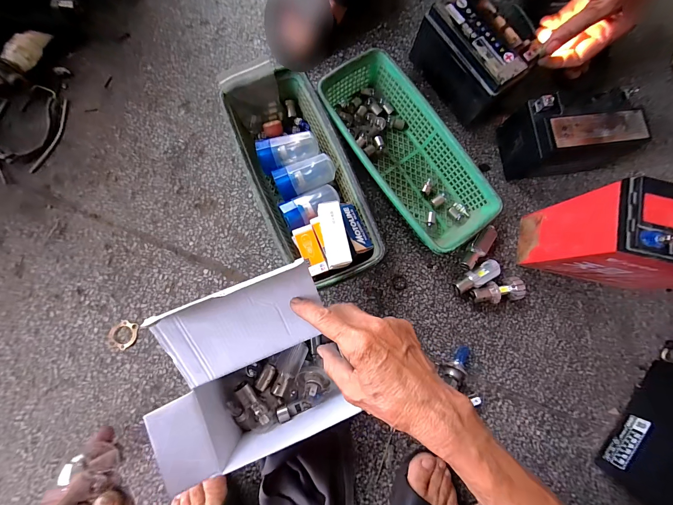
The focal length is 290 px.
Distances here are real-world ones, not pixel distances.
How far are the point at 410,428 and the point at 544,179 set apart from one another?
0.447 metres

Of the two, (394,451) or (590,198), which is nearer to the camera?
(590,198)

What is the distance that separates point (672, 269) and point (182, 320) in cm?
51.4

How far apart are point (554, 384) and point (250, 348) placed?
0.438 m

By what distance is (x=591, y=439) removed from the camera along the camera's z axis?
0.425 metres

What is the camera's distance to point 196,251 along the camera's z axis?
41.6 cm

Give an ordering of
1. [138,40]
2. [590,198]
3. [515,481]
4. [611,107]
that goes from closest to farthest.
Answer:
[515,481]
[590,198]
[611,107]
[138,40]

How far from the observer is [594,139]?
1.248 feet

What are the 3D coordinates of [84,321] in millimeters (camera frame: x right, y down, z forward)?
(-336, 92, 393)

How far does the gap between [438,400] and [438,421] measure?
0.015m

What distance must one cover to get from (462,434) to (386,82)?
44.5 cm

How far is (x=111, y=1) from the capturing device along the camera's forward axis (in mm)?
448

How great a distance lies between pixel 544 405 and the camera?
42.6cm

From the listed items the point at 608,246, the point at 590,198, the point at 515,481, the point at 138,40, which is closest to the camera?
the point at 515,481

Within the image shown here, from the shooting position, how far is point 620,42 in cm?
52.4

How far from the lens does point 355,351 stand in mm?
234

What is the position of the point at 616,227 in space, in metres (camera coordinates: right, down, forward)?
(0.287, -0.026, 0.302)

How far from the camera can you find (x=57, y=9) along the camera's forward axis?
43.2 centimetres

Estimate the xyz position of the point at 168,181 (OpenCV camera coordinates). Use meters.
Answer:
(-0.242, -0.102, 0.425)

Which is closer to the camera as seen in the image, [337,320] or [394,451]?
[337,320]

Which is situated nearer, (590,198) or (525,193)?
(590,198)

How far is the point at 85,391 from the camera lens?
383 millimetres

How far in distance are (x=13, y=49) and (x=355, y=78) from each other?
0.463 m
